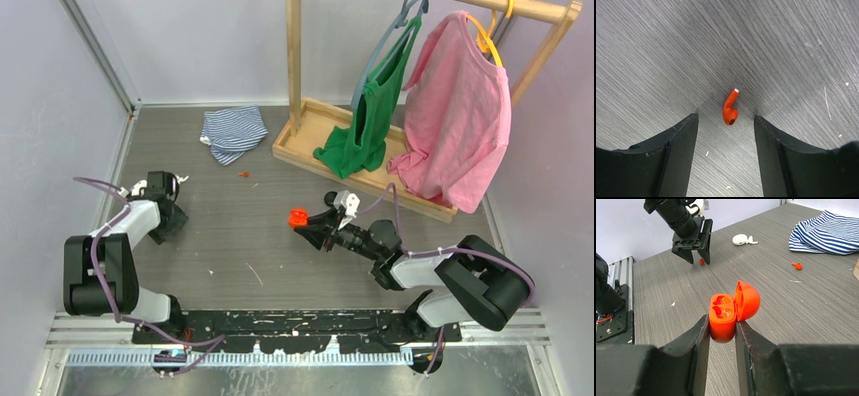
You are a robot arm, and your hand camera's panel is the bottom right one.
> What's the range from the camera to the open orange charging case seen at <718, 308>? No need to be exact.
0.13 meters
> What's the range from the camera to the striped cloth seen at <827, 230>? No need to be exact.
0.45 meters
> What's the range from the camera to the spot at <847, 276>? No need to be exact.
0.35 meters
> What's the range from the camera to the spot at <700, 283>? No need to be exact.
0.44 meters
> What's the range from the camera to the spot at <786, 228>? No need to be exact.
0.56 meters
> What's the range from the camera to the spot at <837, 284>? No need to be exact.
0.34 meters
